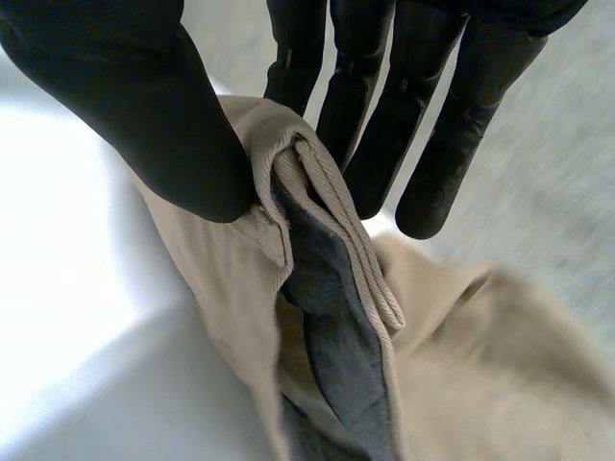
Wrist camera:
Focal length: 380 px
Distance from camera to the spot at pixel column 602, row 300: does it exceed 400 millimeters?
yes

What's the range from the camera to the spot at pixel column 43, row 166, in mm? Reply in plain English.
The spot at pixel column 43, row 166 has a depth from the camera of 272 millimeters.

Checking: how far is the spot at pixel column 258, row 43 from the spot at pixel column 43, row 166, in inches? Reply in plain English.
A string stretched from the spot at pixel column 258, row 43 to the spot at pixel column 43, row 166 would measure 19.7 inches.

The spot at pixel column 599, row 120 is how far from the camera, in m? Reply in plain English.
The spot at pixel column 599, row 120 lies at roughly 0.496 meters from the camera.

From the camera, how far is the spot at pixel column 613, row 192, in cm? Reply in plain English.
The depth of the spot at pixel column 613, row 192 is 50.6 centimeters.

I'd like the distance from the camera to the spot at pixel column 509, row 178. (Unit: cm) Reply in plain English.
Relative to the camera, the spot at pixel column 509, row 178 sits at a depth of 55.4 centimeters.

